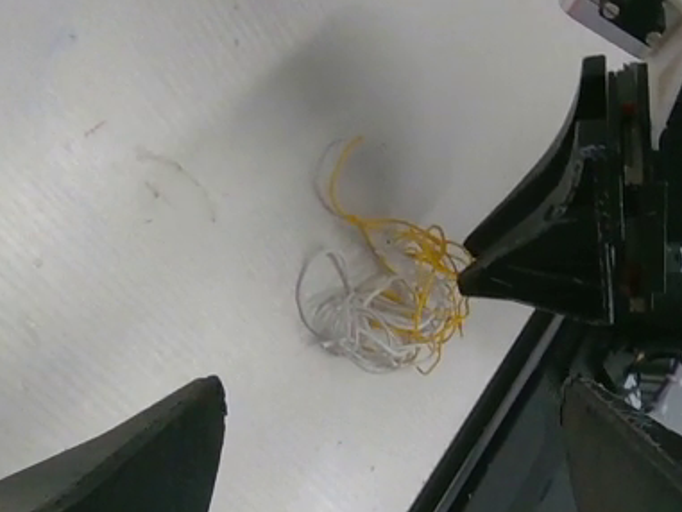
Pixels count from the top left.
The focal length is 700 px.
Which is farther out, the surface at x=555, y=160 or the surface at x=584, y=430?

the surface at x=555, y=160

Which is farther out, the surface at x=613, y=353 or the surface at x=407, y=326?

the surface at x=613, y=353

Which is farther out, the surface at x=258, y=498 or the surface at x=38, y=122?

the surface at x=258, y=498

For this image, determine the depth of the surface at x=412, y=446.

41 cm

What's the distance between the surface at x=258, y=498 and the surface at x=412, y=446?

11 cm

